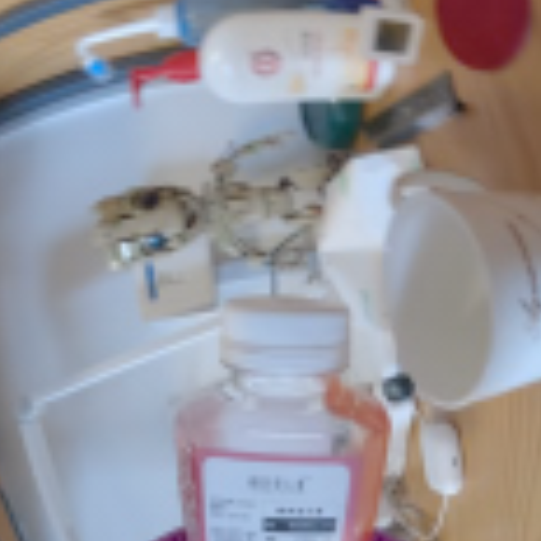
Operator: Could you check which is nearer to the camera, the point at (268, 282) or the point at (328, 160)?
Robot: the point at (328, 160)
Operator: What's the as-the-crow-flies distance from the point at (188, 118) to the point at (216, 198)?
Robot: about 21.5 cm
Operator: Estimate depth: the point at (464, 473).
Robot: about 25.4 cm
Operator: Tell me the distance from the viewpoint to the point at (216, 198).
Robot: about 34.0 cm
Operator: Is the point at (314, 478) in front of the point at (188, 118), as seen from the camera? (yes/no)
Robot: yes
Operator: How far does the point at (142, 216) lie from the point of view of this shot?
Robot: about 31.4 cm
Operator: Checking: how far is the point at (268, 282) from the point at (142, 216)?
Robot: about 18.8 cm
